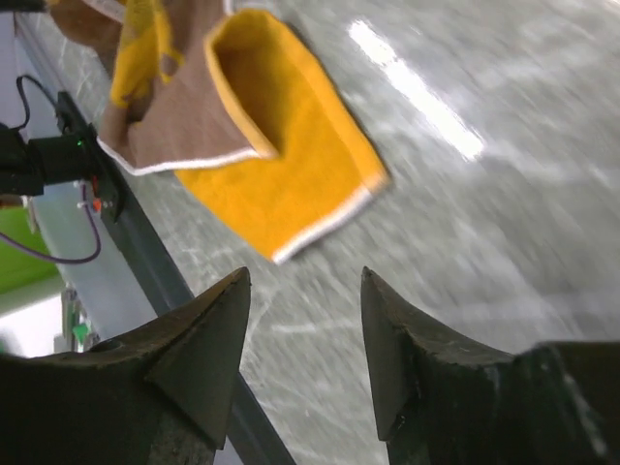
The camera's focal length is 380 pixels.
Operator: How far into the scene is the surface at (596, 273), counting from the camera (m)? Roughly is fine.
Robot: Close to 0.16 metres.
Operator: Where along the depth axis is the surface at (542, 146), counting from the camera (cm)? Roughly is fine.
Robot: Its depth is about 16 centimetres.
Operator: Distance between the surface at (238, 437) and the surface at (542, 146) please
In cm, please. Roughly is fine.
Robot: About 45 centimetres, straight-line.
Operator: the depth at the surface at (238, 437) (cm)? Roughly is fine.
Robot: The surface at (238, 437) sits about 45 centimetres away.
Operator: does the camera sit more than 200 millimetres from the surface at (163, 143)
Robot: Yep
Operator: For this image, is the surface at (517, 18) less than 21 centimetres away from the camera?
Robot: Yep
